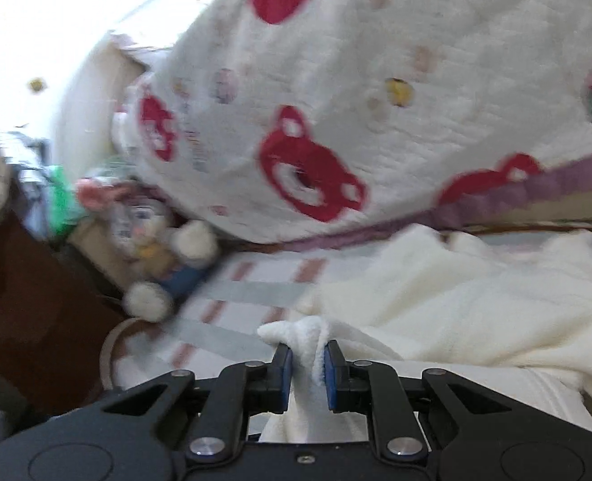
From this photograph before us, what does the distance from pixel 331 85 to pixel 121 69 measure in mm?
1180

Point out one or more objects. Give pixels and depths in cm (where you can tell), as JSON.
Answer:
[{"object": "striped bedsheet", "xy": [240, 295], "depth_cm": 76.7}, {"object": "cream fleece garment", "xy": [465, 304]}]

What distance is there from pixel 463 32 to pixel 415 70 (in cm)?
8.7

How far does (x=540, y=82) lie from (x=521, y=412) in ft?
1.29

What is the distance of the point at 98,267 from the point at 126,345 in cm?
33.2

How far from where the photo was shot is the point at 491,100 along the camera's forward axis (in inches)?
13.38

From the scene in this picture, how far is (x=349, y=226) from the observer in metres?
0.66

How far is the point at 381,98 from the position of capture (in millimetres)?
437

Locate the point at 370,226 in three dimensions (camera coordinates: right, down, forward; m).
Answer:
(0.139, -0.028, 0.628)

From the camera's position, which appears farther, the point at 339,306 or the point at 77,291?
the point at 77,291

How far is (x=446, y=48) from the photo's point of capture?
331mm

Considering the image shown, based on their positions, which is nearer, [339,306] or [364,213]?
[339,306]

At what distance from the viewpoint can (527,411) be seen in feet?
0.19

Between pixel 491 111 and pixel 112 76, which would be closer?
pixel 491 111

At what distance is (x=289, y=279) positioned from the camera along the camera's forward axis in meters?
0.70

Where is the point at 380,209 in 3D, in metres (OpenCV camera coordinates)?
(0.147, -0.056, 0.581)

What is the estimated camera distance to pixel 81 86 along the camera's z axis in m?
1.10

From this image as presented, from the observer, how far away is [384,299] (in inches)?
15.71
